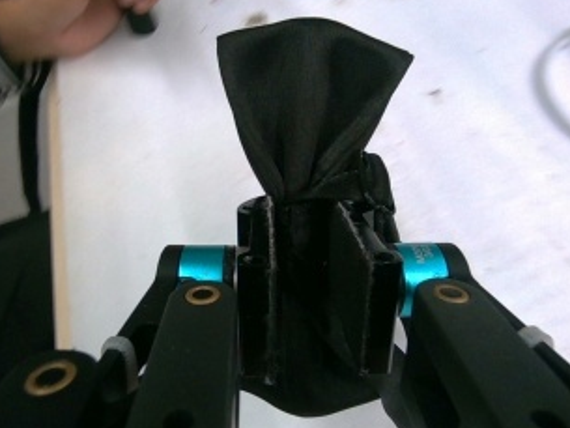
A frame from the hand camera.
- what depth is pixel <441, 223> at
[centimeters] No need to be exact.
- About 23 cm
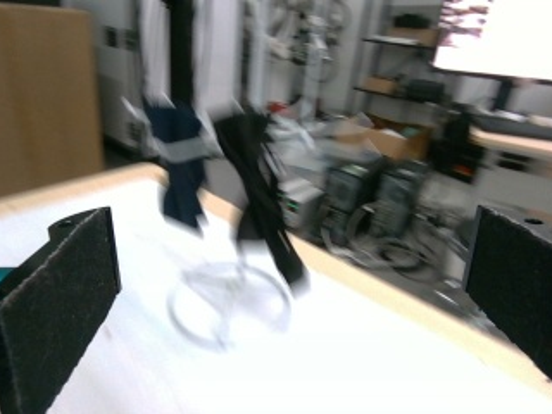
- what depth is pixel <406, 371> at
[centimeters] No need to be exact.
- About 37 cm
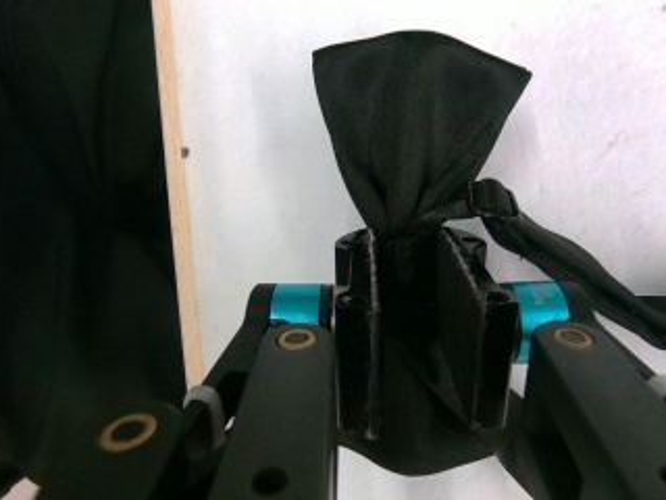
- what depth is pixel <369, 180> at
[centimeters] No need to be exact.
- About 10 cm
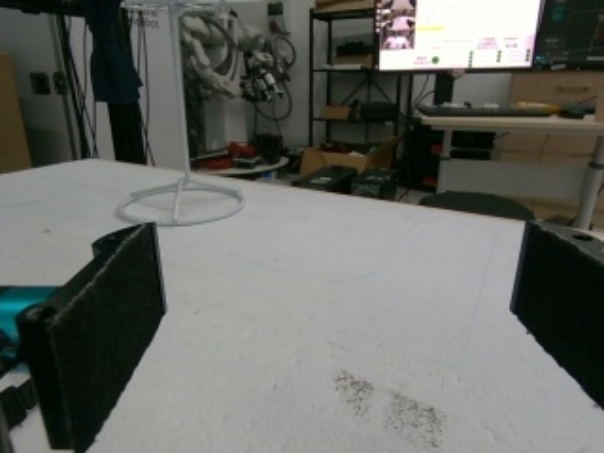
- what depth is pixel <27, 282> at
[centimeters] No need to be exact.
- About 29 cm
